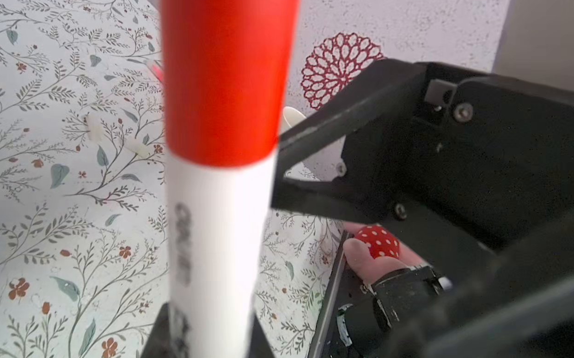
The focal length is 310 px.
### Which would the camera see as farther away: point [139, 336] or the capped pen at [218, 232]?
point [139, 336]

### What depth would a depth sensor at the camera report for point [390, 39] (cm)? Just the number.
61.8

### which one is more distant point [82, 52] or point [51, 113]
point [82, 52]

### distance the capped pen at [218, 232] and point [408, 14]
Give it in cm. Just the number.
65.4

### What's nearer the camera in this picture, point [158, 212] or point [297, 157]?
point [297, 157]

